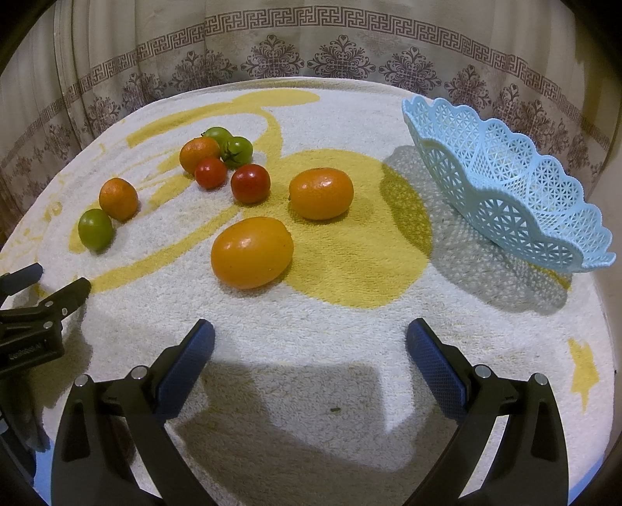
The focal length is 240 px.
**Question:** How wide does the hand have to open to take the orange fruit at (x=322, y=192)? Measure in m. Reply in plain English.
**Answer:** The orange fruit at (x=322, y=192): about 0.041 m.

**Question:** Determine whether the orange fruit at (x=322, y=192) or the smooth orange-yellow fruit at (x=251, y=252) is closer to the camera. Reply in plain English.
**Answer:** The smooth orange-yellow fruit, it seems.

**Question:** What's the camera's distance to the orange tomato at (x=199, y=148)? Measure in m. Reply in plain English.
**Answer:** Depth: 0.177 m.

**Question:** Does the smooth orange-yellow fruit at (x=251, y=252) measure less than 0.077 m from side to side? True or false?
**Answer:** true

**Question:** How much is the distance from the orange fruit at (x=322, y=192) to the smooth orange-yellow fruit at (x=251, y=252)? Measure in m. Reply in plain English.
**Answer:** 0.059 m

